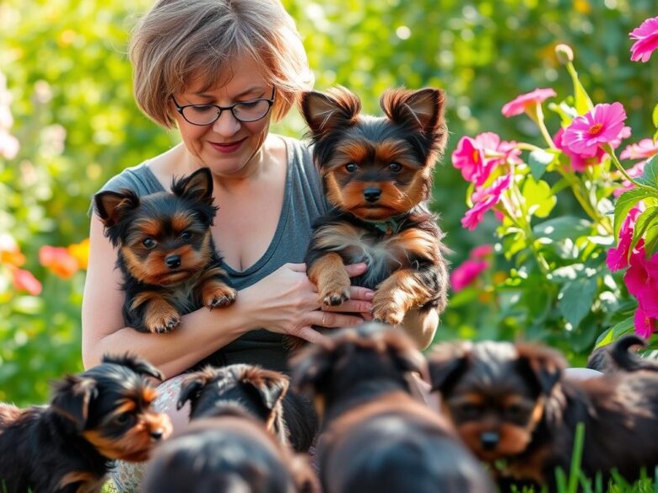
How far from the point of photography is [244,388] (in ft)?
10.4

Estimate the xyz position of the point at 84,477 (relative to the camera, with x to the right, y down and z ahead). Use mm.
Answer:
(-779, 738, 3217)

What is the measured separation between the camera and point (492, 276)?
696cm

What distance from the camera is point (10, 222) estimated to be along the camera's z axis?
25.5ft

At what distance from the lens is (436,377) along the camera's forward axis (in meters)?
2.68

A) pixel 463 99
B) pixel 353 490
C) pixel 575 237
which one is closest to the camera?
pixel 353 490

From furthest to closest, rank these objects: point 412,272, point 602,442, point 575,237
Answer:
point 575,237, point 412,272, point 602,442

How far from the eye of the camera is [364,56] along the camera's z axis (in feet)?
26.2

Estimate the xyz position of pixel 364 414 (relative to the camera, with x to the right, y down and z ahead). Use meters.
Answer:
(0.09, 0.41, 2.51)

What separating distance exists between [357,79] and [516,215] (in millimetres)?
3335

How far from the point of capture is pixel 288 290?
4.17m

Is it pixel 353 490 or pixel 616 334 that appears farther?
pixel 616 334

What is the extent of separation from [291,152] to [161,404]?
1543 millimetres

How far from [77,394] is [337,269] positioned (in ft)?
4.40

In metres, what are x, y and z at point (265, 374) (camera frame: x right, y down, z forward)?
(-0.20, 0.40, 3.19)

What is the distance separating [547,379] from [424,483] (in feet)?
1.94

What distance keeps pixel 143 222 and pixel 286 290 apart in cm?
64

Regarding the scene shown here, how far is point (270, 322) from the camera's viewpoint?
4.17m

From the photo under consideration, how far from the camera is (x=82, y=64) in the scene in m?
9.01

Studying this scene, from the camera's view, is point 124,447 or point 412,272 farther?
point 412,272

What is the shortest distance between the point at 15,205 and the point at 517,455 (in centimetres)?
615

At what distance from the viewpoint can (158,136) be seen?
28.3ft

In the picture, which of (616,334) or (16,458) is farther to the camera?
(616,334)
